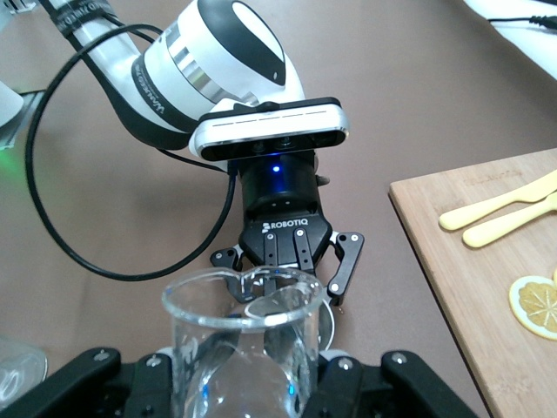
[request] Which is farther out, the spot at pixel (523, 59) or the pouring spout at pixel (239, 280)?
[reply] The spot at pixel (523, 59).
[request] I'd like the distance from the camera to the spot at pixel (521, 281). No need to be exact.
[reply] About 32 cm.
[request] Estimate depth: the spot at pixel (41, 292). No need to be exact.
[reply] About 41 cm.
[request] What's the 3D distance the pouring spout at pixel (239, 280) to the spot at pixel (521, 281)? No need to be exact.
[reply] About 29 cm.
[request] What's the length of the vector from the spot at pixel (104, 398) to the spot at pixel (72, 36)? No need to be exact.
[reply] About 31 cm.
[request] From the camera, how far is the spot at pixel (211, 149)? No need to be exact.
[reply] About 23 cm.
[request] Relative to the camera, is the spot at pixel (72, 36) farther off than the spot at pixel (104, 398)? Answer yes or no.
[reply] Yes.
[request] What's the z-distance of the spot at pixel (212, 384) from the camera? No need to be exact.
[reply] About 10 cm.
